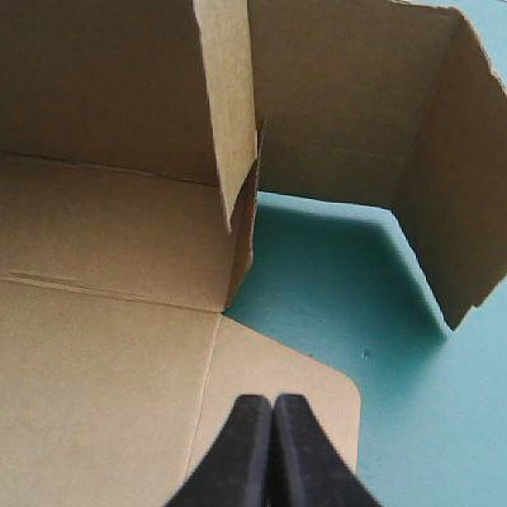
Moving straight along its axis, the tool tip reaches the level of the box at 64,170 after 34.5 centimeters.
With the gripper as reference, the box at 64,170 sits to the left.
